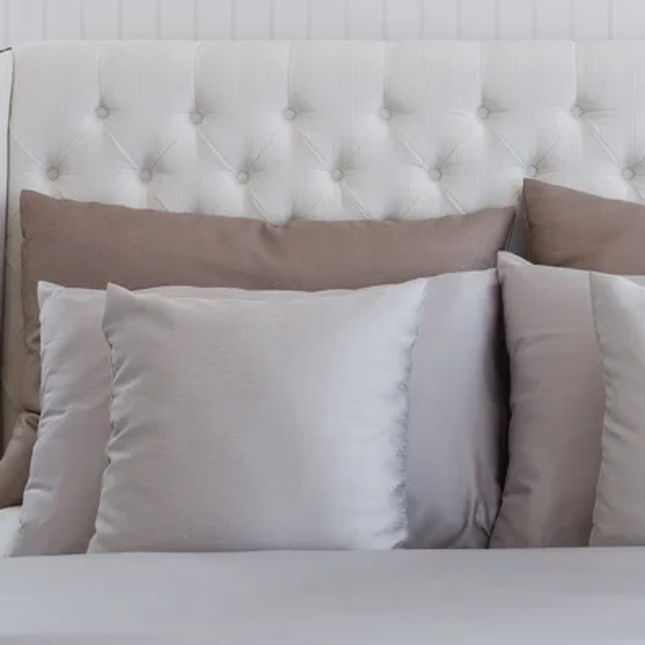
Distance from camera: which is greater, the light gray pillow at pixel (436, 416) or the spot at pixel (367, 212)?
The spot at pixel (367, 212).
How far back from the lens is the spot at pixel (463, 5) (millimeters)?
2957 millimeters.
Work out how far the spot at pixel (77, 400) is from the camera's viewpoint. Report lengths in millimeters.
2417 millimeters.
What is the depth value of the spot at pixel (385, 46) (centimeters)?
288.5 centimeters.
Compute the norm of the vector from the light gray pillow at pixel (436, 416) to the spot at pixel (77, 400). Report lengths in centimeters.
51.7 centimeters.
